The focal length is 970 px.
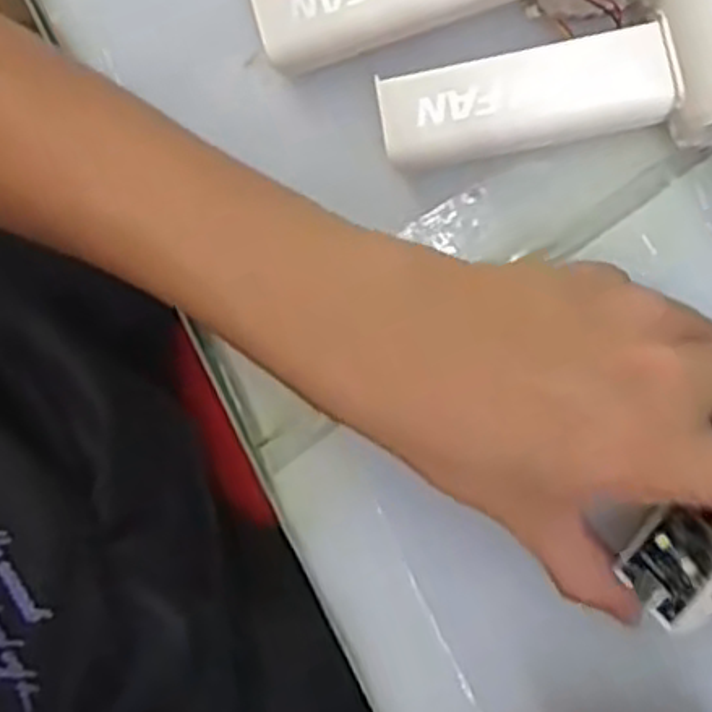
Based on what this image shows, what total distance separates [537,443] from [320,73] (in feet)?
0.526

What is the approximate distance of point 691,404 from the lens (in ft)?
0.857

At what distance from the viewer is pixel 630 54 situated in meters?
0.297

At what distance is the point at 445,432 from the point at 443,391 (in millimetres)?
11

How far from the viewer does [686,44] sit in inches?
11.34

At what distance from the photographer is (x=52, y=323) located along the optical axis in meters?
0.513

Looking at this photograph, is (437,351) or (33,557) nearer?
(437,351)

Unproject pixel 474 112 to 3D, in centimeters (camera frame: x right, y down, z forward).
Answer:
(3.9, -8.0, 31.2)

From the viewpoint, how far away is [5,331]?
497 millimetres

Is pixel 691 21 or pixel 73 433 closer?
pixel 691 21

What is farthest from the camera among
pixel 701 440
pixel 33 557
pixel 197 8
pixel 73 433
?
pixel 73 433

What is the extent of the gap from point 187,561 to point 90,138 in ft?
0.762

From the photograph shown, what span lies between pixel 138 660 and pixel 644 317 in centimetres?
27.9

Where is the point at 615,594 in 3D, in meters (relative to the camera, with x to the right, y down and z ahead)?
(0.080, 0.071, 0.306)

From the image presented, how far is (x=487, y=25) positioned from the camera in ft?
1.092

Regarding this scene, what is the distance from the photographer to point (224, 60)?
0.355 meters

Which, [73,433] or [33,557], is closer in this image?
[33,557]

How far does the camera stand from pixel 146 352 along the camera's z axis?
0.548m

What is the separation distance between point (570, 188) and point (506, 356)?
103 mm

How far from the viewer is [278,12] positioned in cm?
32.7

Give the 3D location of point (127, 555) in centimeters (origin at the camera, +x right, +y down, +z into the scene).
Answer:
(-9.1, 7.8, 44.4)

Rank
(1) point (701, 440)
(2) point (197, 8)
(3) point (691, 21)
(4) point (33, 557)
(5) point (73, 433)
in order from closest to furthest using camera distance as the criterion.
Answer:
(1) point (701, 440) → (3) point (691, 21) → (2) point (197, 8) → (4) point (33, 557) → (5) point (73, 433)

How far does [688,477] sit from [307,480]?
0.137 metres
